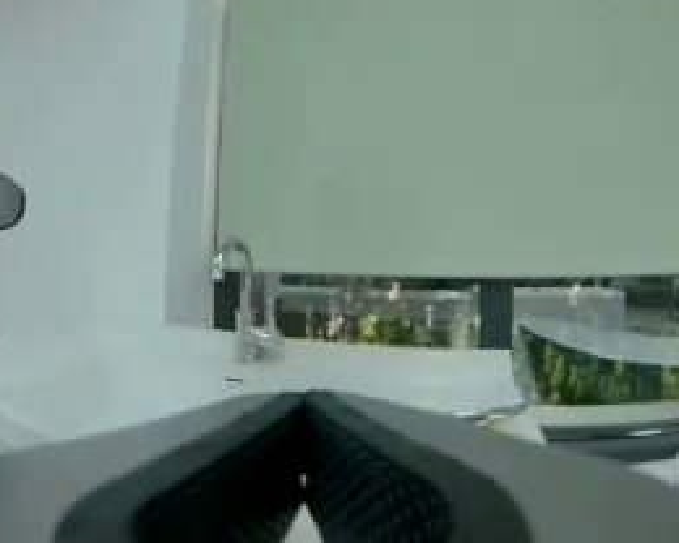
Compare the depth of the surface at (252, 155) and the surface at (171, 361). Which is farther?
surface at (252, 155)
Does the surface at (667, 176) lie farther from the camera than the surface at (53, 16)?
no
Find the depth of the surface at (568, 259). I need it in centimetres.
84.0
